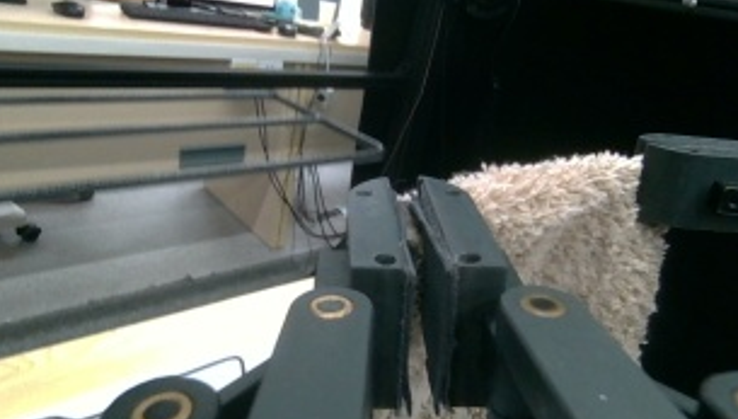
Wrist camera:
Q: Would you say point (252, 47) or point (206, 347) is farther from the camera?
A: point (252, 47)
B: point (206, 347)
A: A
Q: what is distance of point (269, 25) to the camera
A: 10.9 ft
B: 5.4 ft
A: B
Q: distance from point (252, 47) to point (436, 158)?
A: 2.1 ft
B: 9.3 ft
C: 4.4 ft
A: A
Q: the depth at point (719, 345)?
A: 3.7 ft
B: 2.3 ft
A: A
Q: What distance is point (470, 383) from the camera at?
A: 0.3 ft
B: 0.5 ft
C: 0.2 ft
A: A
